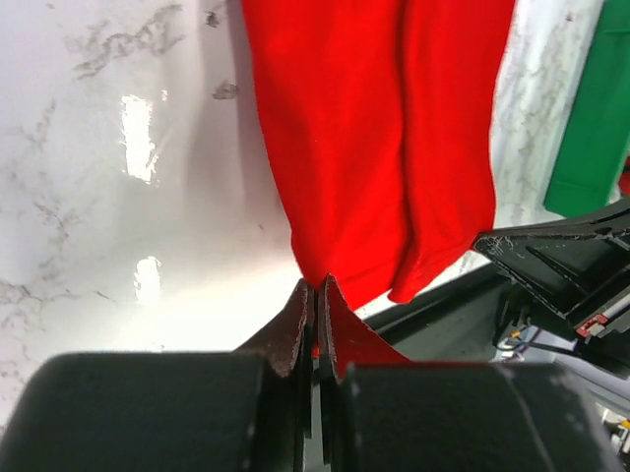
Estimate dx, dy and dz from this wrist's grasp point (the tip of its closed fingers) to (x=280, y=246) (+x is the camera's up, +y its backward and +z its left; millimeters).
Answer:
(14, -44, 18)

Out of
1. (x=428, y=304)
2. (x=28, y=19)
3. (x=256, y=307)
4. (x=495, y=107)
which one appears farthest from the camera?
(x=428, y=304)

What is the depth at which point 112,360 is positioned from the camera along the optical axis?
3.4 cm

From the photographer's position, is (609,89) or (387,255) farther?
(609,89)

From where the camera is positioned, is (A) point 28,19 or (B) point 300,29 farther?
(B) point 300,29

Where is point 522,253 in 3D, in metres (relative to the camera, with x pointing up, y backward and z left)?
(-0.011, -0.274, -0.144)

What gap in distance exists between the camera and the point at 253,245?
0.182 meters

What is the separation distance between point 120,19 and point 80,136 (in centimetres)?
3.9

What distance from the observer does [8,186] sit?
0.372 ft

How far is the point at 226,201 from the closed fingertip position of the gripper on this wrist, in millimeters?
54

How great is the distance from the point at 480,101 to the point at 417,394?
272 mm

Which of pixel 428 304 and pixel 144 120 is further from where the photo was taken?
pixel 428 304

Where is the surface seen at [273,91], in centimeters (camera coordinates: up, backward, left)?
(5.7, -15.0, 1.8)

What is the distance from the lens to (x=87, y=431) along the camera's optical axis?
0.030 metres

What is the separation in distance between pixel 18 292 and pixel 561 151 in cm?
47.9

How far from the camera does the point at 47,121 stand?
11.5 centimetres

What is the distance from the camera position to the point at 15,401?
133mm

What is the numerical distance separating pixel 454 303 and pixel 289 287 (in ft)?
0.708

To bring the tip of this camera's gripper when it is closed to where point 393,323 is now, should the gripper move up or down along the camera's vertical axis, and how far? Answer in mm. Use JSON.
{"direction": "down", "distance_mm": 48}

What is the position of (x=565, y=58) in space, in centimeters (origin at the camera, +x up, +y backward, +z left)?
(16.7, -35.5, -22.8)

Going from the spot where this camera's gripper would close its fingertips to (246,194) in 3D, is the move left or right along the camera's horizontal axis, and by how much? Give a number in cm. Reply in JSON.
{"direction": "left", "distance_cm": 3.1}

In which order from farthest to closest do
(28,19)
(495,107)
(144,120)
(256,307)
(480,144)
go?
(495,107)
(480,144)
(256,307)
(144,120)
(28,19)

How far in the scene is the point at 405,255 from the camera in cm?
23.0

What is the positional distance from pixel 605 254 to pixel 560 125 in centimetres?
20.6

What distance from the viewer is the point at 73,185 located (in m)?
0.125

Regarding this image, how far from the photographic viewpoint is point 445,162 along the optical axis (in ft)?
0.799

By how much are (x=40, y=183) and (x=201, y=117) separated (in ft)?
0.189
